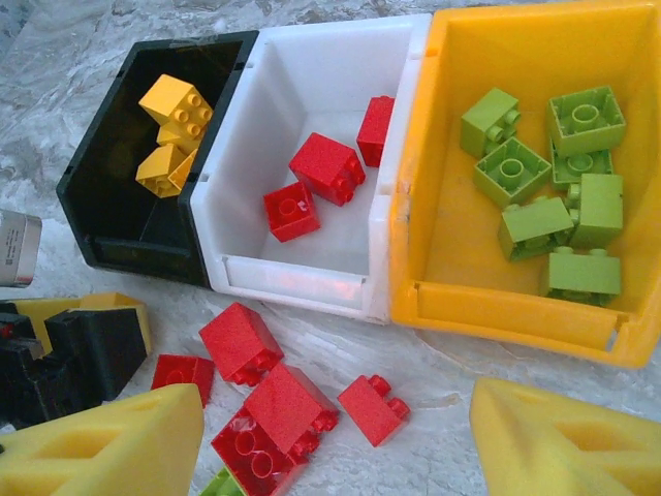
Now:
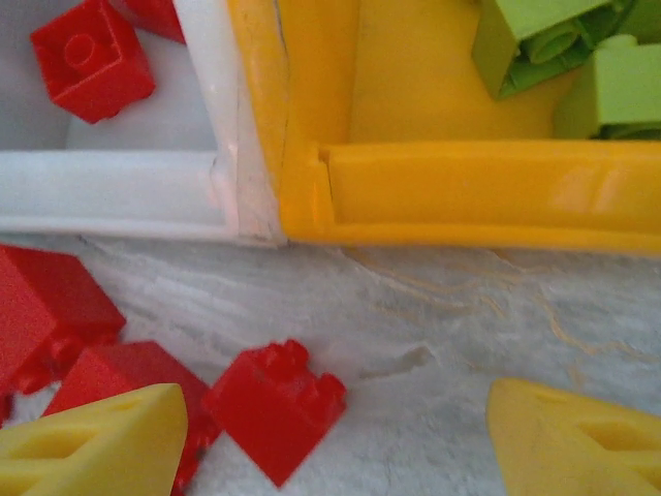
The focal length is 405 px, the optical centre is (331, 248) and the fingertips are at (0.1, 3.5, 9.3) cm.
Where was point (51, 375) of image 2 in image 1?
[251, 376]
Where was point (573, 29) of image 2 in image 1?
[546, 237]
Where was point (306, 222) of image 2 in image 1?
[403, 314]
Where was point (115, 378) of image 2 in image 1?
[293, 381]
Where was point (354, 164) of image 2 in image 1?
[431, 292]
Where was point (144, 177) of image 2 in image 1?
[327, 282]
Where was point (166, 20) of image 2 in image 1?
[332, 193]
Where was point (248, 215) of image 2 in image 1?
[375, 307]
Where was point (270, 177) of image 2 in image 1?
[389, 291]
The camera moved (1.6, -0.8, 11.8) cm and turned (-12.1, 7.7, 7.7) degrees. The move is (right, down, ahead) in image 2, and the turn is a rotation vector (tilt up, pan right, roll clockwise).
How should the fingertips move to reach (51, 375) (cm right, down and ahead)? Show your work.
Same point in image 1: (251, 376)
Lens distortion: small
Without the rotation = (251, 376) rotated by (12.1, -7.7, -7.7) degrees = (210, 302)
Shift in x = 210 - 51 = 159 px
Pixels from centre = 210 - 331 = -121 px
Depth = (focal length * move right - pixels from centre * move ahead) / shift = (405 * 1.6 - (-121) * 11.8) / 159 = (648 - (-1427.8)) / 159 = 2075.8 / 159 = 13.1 cm
Right of the camera: about -9.2 cm
Down from the camera: about 4.2 cm
From the fingertips = (right, down, depth) - fingertips = (-9.2, 4.2, 13.1) - (0.1, 3.5, 9.3) = (-9.3, 0.7, 3.8) cm
If I closed now, would that point be between the fingertips? no
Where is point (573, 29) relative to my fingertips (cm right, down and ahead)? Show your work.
Same point in image 1: (546, 237)
Lens distortion: small
Without the rotation = (546, 237) rotated by (12.1, -7.7, -7.7) degrees = (478, 128)
Shift in y = 128 - 29 = 99 px
Pixels from centre = 128 - 248 = -120 px
Depth = (focal length * move down - pixels from centre * move ahead) / shift = (405 * (-0.8) - (-120) * 11.8) / 99 = (-324 - (-1416)) / 99 = 1092 / 99 = 11.0 cm
Right of the camera = (x - centre x) * depth / focal length = (573 - 331) * 11.0 / 405 = 6.6 cm
Down from the camera = (y - centre y) * depth / focal length = (29 - 248) * 11.0 / 405 = -5.9 cm
From the fingertips = (right, down, depth) - fingertips = (6.6, -5.9, 11.0) - (0.1, 3.5, 9.3) = (6.5, -9.4, 1.7) cm
If I closed now, would that point be between the fingertips? no
